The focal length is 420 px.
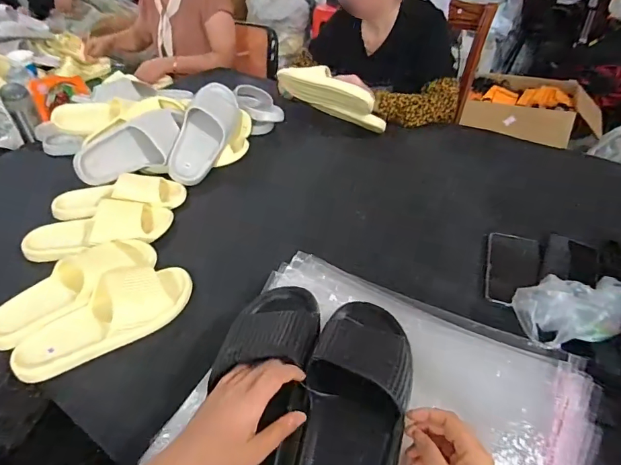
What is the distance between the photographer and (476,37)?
143.5 centimetres

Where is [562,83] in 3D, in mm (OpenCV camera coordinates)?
(1389, -819, 2318)

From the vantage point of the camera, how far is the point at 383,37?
1229mm

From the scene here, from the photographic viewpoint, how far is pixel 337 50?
1.277 metres

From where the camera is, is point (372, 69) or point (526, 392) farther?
point (372, 69)

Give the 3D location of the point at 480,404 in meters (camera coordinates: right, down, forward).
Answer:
(0.186, 0.188, 0.461)

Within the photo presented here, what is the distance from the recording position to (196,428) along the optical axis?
15.57 inches

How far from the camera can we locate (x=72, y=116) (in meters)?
0.962

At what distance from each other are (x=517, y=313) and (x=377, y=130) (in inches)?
22.96

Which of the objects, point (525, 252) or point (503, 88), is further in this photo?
point (503, 88)

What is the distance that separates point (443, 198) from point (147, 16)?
1510 millimetres

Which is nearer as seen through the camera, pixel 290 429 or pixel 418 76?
pixel 290 429

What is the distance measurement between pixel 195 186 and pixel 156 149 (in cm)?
12.3

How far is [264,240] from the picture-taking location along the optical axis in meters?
0.811

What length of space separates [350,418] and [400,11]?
1.122 metres

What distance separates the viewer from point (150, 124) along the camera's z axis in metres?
0.898

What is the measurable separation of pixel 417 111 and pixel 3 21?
1.718 m

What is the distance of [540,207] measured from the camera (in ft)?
2.502

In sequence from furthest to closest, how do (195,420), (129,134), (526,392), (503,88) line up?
(503,88)
(129,134)
(526,392)
(195,420)

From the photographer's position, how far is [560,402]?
16.65 inches

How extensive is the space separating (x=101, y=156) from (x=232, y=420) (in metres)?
0.652

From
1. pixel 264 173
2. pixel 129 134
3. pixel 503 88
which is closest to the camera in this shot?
pixel 129 134

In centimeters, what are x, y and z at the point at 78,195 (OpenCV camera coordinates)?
(-46.0, -7.3, 83.6)
